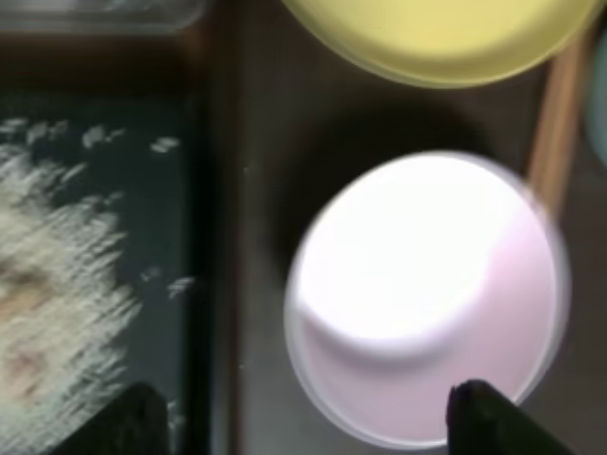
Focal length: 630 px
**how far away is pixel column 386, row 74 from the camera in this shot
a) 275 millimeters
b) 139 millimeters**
a)

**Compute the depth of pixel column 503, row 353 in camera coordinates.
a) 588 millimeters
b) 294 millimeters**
b)

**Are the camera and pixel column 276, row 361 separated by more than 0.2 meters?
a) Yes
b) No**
a)

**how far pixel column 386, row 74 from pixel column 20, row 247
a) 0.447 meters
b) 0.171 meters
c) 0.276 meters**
b)

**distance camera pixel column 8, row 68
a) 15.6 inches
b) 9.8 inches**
b)

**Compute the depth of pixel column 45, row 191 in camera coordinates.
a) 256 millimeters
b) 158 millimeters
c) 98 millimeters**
a)

